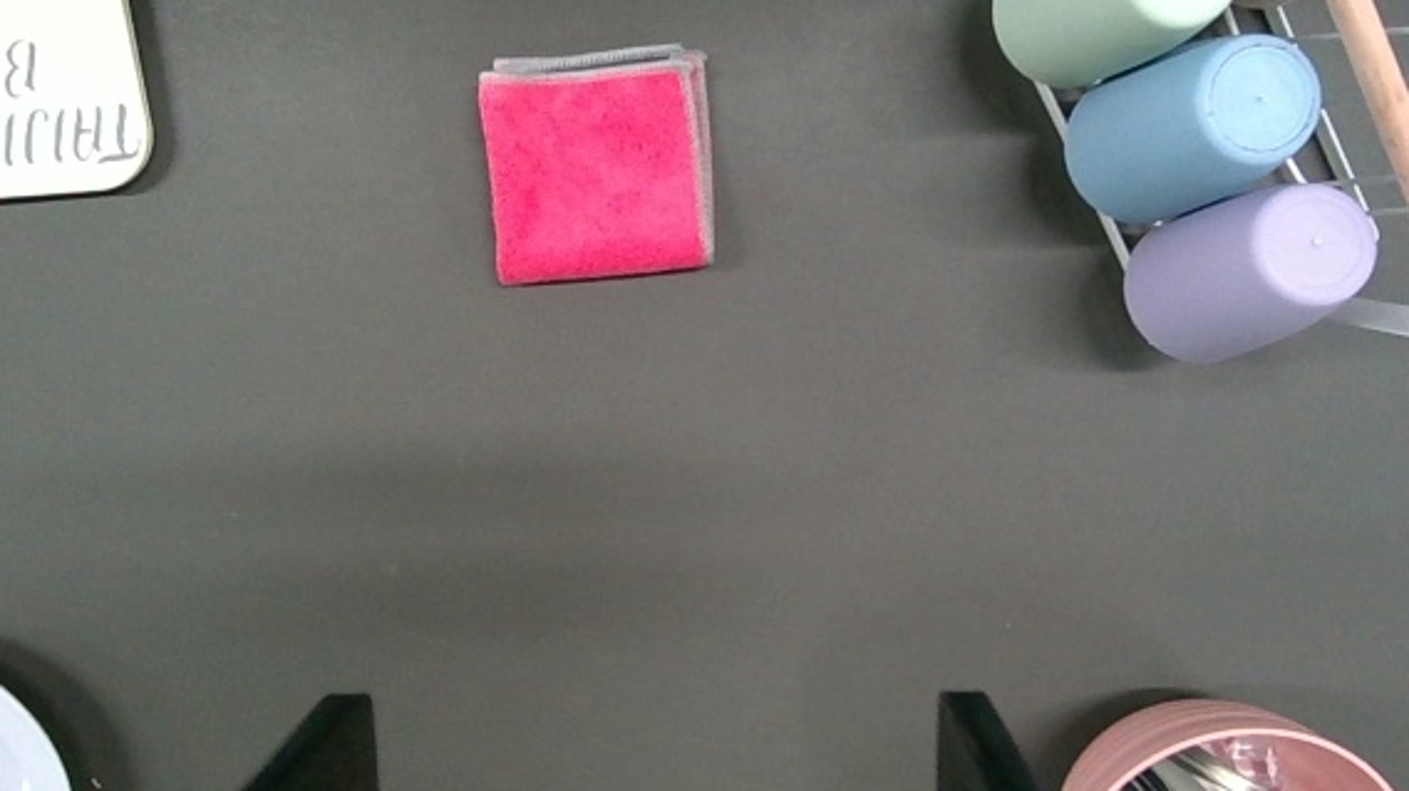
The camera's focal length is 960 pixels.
the pink cloth at (596, 169) real width: 123 mm
the pink cloth at (596, 169) depth: 526 mm
camera depth of the pink bowl at (1253, 782): 553 mm
